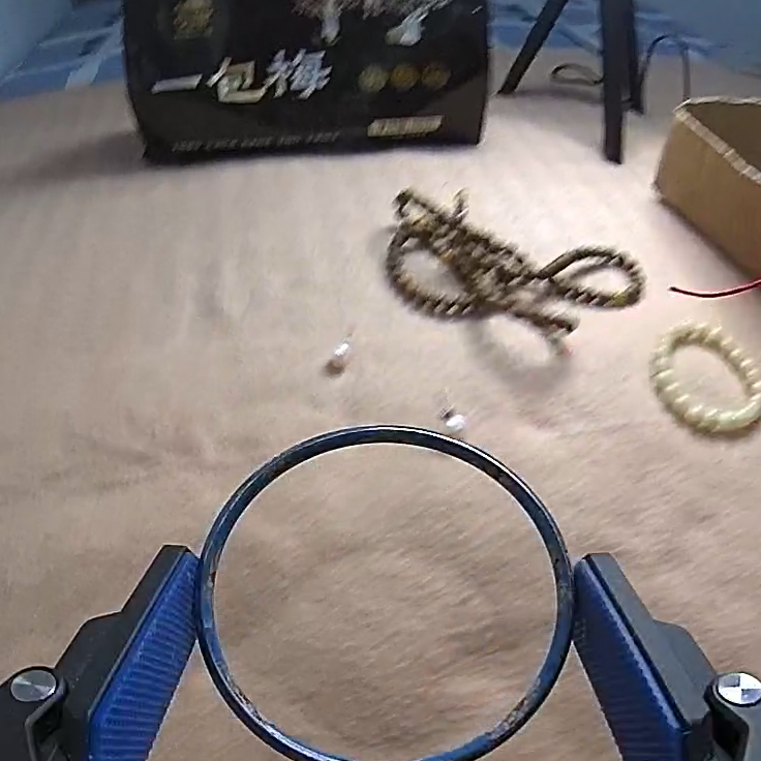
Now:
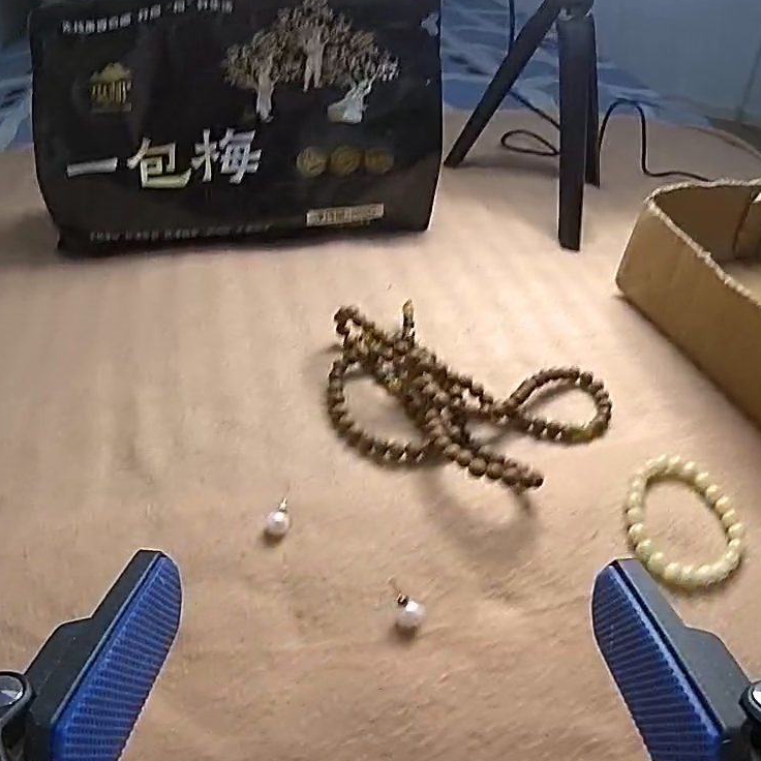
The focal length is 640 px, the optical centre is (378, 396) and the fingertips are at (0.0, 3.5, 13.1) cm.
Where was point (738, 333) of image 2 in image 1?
[760, 222]
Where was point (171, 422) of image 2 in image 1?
[248, 282]
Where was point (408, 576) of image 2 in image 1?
[454, 400]
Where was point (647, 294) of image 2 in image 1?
[680, 194]
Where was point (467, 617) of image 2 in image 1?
[506, 436]
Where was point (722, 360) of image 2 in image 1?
[747, 249]
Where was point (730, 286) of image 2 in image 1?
[750, 178]
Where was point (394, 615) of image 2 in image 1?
[439, 429]
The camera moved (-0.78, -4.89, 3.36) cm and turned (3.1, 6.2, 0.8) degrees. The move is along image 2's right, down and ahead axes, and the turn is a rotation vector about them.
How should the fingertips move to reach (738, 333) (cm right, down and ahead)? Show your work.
Same point in image 1: (760, 222)
Lens distortion: too large to triangulate
Depth by eye ≈ 27.5 cm
Right of the camera ≈ 17.5 cm
Down from the camera ≈ -3.1 cm
Offset = (right, down, depth) − fingertips = (17.5, -3.1, 27.5) − (0.0, 3.5, 13.1) = (17.5, -6.6, 14.4) cm
Would the fingertips close on that exact spot? no
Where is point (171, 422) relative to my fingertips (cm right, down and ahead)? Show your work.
Same point in image 1: (248, 282)
Lens distortion: small
With the camera's turn undone = (248, 282) rotated by (-3.1, -6.2, -0.8) degrees = (174, 317)
Shift in y = 317 − 422 = -105 px
Pixels from centre = 317 − 396 = -79 px
Depth = (focal length × move down − pixels from centre × move ahead) ÷ shift = (640 × (-4.89) − (-79) × 3.36) ÷ (-105) = (-3129.6 − (-265.44)) ÷ (-105) = -2864.16 ÷ (-105) = 27.3 cm
Right of the camera ≈ -9.2 cm
Down from the camera ≈ 1.2 cm
Offset = (right, down, depth) − fingertips = (-9.2, 1.2, 27.3) − (0.0, 3.5, 13.1) = (-9.2, -2.3, 14.2) cm
Would the fingertips close on that exact spot? no
